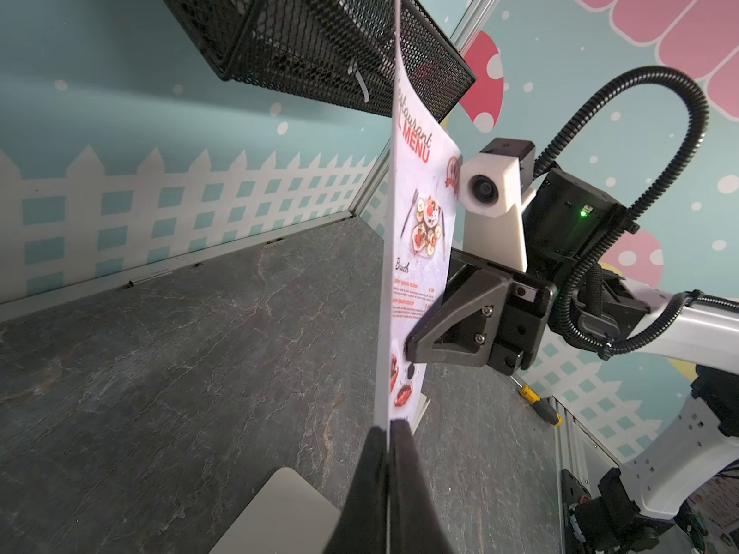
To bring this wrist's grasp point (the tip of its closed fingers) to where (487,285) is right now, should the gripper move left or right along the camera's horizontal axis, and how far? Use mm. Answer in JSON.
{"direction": "right", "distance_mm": 80}

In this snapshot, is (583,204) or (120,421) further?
(120,421)

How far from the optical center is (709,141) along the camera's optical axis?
539 mm

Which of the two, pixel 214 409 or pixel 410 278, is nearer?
pixel 410 278

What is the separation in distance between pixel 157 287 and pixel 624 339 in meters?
0.545

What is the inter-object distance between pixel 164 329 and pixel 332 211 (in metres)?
0.521

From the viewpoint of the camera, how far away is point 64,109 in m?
0.274

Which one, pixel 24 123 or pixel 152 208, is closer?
pixel 24 123

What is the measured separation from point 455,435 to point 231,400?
1.229 ft

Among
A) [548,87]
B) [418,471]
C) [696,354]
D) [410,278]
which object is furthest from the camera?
[548,87]

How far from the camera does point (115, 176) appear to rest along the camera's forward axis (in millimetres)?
346

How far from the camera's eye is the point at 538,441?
0.660 metres

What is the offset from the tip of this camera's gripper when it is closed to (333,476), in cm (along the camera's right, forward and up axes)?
(-4.8, 29.3, -18.1)

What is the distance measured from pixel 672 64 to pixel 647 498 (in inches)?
27.29

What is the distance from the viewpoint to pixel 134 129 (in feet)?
1.080

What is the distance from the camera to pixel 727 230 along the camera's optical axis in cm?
56.2

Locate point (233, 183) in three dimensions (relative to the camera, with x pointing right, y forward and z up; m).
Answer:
(-0.209, 0.489, 0.136)

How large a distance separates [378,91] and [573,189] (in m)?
0.188

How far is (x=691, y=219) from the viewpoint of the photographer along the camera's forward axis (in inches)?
22.93

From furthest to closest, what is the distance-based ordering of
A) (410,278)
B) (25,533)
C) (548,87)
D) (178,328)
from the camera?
(548,87) → (178,328) → (25,533) → (410,278)

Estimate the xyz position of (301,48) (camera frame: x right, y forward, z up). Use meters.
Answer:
(-0.040, 0.183, 0.127)

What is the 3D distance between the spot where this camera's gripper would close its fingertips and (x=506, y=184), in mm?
162

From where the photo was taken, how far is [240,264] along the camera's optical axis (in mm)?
529

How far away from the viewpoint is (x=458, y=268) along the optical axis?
9.74 inches

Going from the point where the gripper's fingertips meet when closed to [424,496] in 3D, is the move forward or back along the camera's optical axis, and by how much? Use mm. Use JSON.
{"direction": "back", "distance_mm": 29}

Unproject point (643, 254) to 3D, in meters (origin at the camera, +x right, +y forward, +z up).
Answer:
(0.589, 0.637, 0.045)

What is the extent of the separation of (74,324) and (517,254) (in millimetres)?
447
